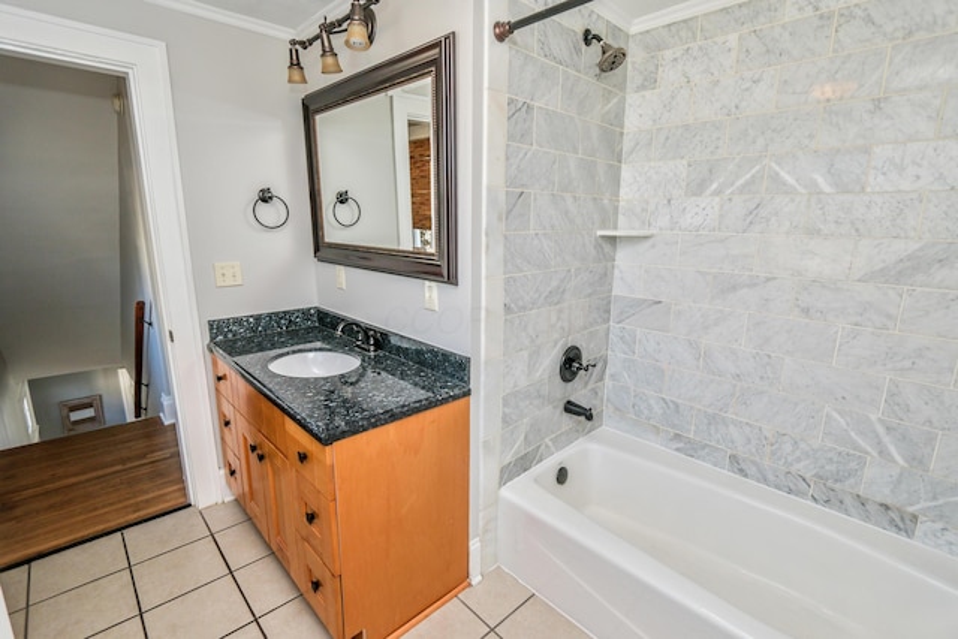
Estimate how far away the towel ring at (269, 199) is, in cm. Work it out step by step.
Opposite edges: (270, 187), (270, 230)
Actual span ≈ 20.7 cm
Span in pixels = 230 - 187 = 43 px
Focal length ≈ 440 px
Depth = focal length × actual span / span in pixels = 440 × 20.7 / 43 = 211.8 cm
